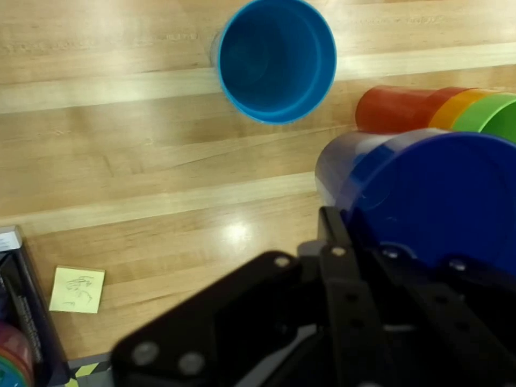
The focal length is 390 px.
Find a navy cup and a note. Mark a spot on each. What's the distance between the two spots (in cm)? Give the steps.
Navy cup: pixel (458, 199), depth: about 20.6 cm
Note: pixel (77, 289), depth: about 44.9 cm
Difference across the image: about 33.6 cm
Depth difference = 44.9 - 20.6 = 24.3 cm
Total distance = sqrt(difference across the image^2 + depth difference^2) = sqrt(33.6^2 + 24.3^2) = 41.5 cm
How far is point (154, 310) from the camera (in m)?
0.496
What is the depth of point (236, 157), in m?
0.455
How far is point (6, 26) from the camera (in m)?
0.359
